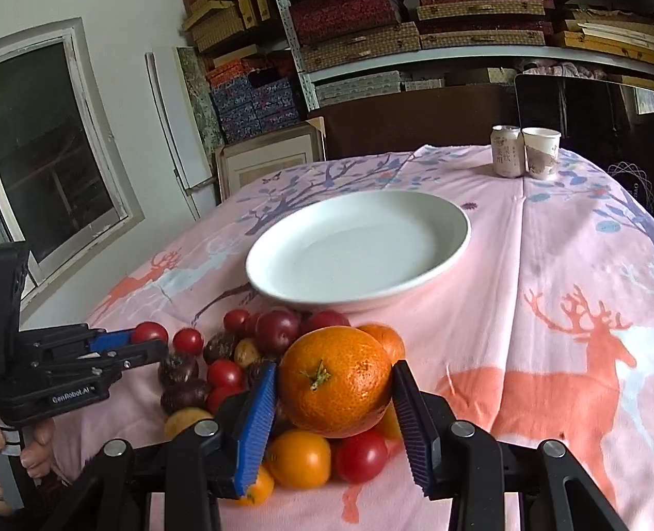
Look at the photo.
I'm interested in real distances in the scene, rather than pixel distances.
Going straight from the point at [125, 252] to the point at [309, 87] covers 1.14 m.
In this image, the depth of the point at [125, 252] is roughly 1.25 m.
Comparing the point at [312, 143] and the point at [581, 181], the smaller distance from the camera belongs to the point at [581, 181].
